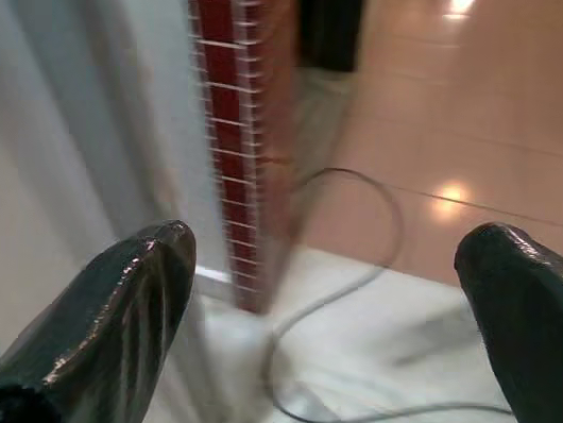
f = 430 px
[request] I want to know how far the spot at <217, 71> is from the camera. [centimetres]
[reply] about 48.5 centimetres
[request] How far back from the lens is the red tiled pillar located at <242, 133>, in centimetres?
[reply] about 54.1 centimetres
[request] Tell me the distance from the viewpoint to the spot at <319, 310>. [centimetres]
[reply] about 91.7 centimetres
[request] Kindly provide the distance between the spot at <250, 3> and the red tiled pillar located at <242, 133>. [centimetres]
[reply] about 16.3 centimetres
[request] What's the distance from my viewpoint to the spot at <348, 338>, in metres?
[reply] about 0.880 metres
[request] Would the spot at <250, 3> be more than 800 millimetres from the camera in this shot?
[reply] no
